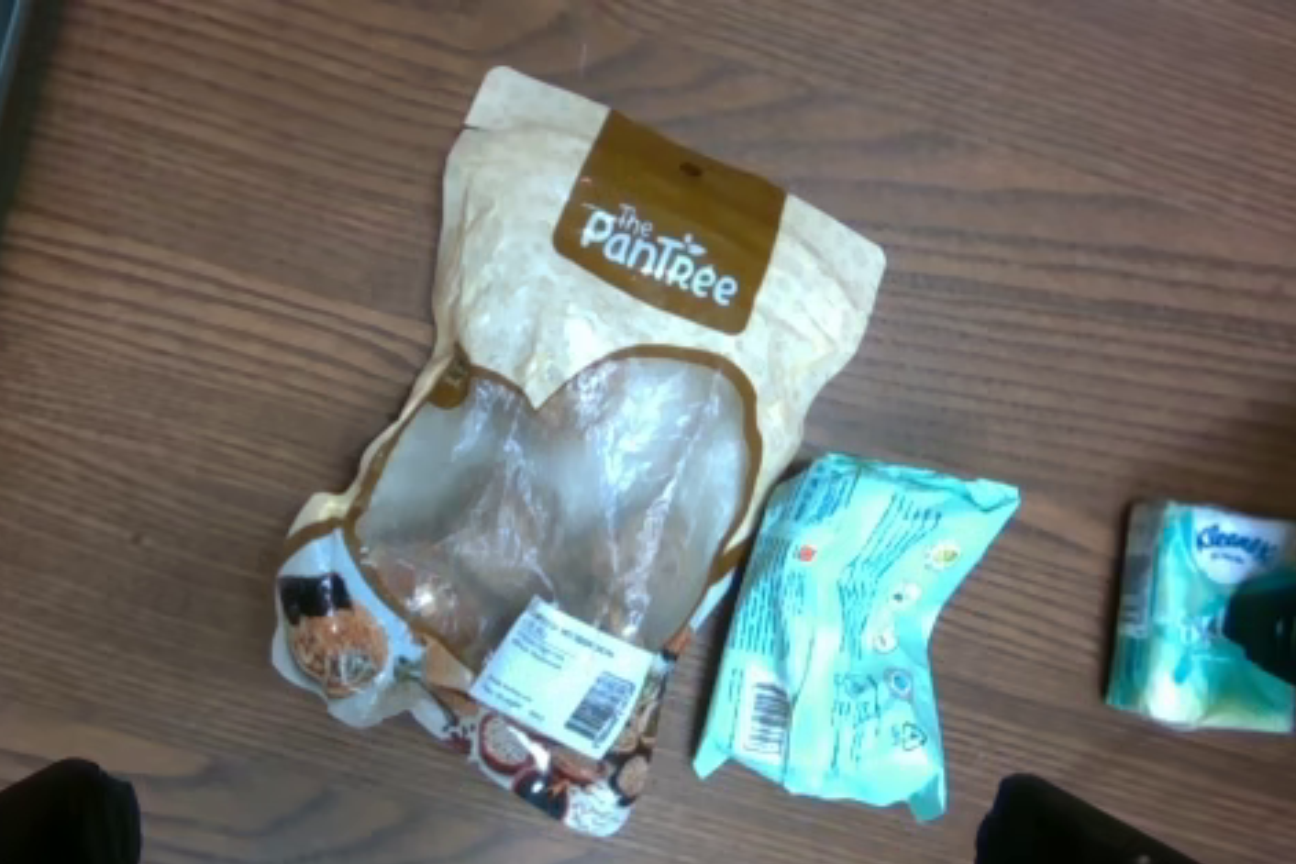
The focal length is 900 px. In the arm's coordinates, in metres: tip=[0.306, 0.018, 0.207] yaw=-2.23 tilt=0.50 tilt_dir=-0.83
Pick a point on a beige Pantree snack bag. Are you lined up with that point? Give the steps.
Beige Pantree snack bag: at (502, 579)
Spot straight below the gripper: (490, 628)
Error right in the picture ≈ 0.003 m
Error up in the picture ≈ 0.016 m
Picture right, in the arm's axes = (cos(yaw), sin(yaw)) = (cos(-2.23), sin(-2.23)) = (-0.612, -0.790)
Picture up, in the arm's axes = (-sin(yaw), cos(yaw)) = (0.790, -0.612)
Move = error right × picture right + error up × picture up = 0.003 × (-0.612, -0.790) + 0.016 × (0.790, -0.612) = (0.011, -0.012) m
Target = tip + move = (0.306, 0.018) + (0.011, -0.012) = (0.317, 0.006) m
Distance to move = √(0.011² + (-0.012)²) = 0.016 m
Lined up (within 0.02 m)? 0.016 < 0.02, so yes
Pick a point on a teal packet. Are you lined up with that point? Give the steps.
Teal packet: at (881, 532)
Spot straight below the gripper: (490, 628)
Error right in the picture ≈ 0.124 m
Error up in the picture ≈ 0.031 m
Picture right, in the arm's axes = (cos(yaw), sin(yaw)) = (cos(-2.23), sin(-2.23)) = (-0.612, -0.790)
Picture up, in the arm's axes = (-sin(yaw), cos(yaw)) = (0.790, -0.612)
Move = error right × picture right + error up × picture up = 0.124 × (-0.612, -0.790) + 0.031 × (0.790, -0.612) = (-0.051, -0.117) m
Target = tip + move = (0.306, 0.018) + (-0.051, -0.117) = (0.255, -0.099) m
Distance to move = √((-0.051)² + (-0.117)²) = 0.128 m
Lined up (within 0.02 m)? 0.128 ≥ 0.02, so no
